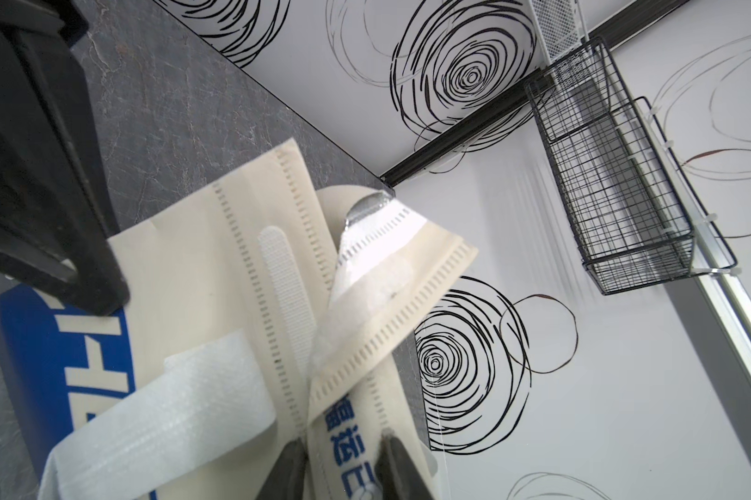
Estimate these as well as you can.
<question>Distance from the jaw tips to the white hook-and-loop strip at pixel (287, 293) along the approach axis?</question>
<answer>1.7 cm.</answer>
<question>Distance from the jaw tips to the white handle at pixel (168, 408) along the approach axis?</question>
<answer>0.8 cm.</answer>
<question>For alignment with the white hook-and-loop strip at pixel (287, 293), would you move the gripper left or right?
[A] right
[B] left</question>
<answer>[B] left</answer>
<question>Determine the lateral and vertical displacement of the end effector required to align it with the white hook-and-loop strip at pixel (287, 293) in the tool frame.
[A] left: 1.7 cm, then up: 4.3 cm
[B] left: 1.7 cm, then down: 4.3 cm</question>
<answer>[A] left: 1.7 cm, then up: 4.3 cm</answer>
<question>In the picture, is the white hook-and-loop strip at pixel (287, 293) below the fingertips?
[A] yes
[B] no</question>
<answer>[B] no</answer>
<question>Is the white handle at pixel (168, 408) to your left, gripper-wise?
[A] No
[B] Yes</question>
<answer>[B] Yes</answer>
